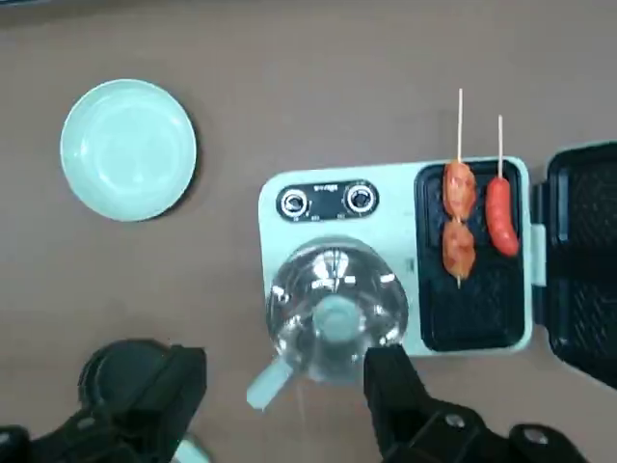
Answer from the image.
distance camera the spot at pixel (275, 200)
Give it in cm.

49.3

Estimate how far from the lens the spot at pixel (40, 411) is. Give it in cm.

58.9

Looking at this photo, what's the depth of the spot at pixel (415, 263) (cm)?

49.3

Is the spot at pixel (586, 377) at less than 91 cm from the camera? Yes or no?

yes

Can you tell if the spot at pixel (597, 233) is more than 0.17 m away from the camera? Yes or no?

yes

